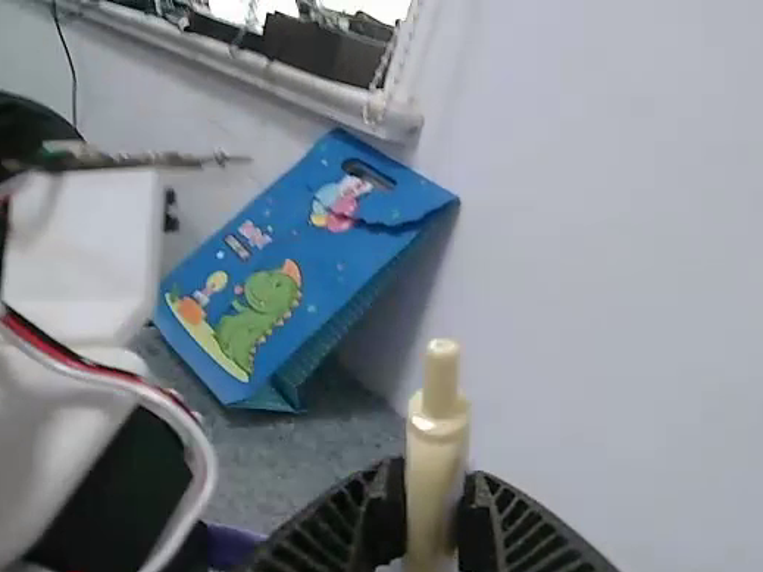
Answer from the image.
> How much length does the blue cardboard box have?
Taking its longest dimension, the blue cardboard box measures about 11 in.
